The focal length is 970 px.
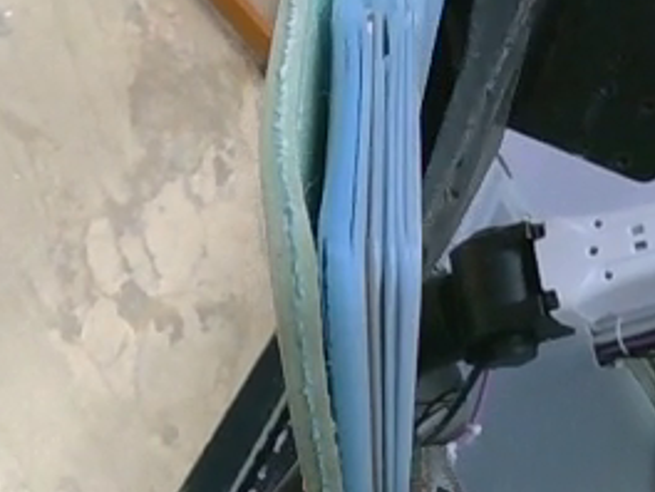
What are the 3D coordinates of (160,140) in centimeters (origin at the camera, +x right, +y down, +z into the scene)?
(-10.1, -6.4, 61.2)

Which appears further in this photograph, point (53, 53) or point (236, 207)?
point (236, 207)

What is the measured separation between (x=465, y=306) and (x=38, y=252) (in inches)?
10.63

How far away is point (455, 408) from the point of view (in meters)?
0.698

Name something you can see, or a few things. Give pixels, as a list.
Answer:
- card holder (351, 274)

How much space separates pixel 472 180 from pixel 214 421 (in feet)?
1.342

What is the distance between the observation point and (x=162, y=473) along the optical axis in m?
0.533

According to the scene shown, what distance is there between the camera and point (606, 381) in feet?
3.250

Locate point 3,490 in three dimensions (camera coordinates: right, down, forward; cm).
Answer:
(-15.0, 11.5, 46.2)

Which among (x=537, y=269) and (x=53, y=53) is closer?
(x=53, y=53)

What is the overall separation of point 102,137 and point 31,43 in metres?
0.063

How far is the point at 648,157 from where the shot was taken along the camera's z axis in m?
0.215

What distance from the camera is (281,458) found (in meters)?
0.605

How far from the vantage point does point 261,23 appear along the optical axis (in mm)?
695

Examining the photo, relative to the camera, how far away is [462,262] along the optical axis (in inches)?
25.17

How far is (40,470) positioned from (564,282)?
1.068ft

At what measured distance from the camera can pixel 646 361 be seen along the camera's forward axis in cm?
109.1

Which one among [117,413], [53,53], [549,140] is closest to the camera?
[549,140]
